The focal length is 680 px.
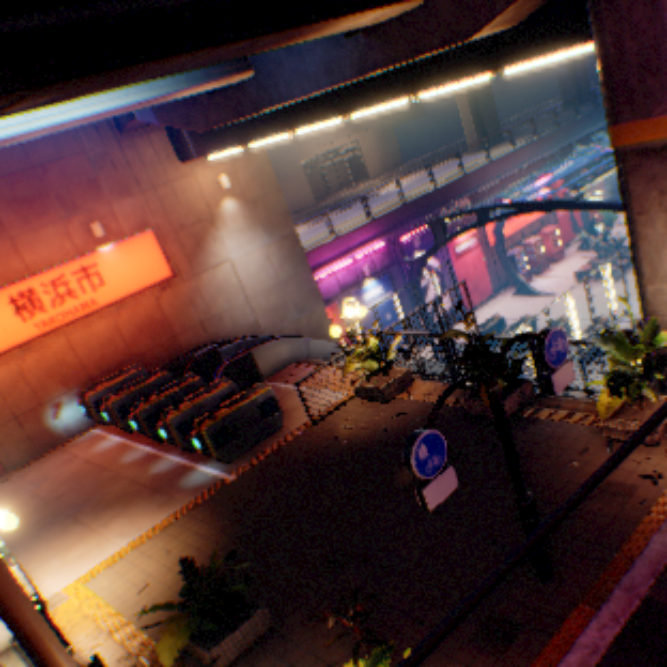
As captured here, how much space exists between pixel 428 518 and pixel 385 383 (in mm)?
5298

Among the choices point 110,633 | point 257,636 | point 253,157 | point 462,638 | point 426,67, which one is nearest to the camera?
point 462,638

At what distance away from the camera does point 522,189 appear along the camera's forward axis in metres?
30.8

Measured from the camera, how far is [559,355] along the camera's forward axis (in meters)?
8.77

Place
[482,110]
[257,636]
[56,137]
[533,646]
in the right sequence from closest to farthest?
[533,646]
[257,636]
[56,137]
[482,110]

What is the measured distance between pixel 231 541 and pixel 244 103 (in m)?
10.4

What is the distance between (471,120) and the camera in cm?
5287

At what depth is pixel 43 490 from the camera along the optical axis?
18.8 m

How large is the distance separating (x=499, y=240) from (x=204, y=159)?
19.4m

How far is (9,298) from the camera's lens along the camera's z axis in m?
20.9

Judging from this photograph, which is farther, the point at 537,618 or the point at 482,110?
the point at 482,110

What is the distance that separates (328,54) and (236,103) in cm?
378

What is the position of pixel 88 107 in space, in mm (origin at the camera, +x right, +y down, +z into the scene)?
(-4521, -4220, 14576)

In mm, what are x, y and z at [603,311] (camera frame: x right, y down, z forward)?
(13568, -1086, 32697)

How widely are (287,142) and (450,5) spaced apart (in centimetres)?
4542

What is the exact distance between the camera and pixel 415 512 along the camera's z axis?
38.1ft

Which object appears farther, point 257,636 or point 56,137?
point 56,137

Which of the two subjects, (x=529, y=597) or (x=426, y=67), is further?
(x=426, y=67)

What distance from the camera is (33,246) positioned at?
21.4 m

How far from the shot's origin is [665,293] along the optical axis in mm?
11713

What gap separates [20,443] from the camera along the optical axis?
2117 centimetres

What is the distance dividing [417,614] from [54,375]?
15730 millimetres

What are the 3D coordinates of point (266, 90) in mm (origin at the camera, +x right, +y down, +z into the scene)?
(-1360, -5418, 16664)
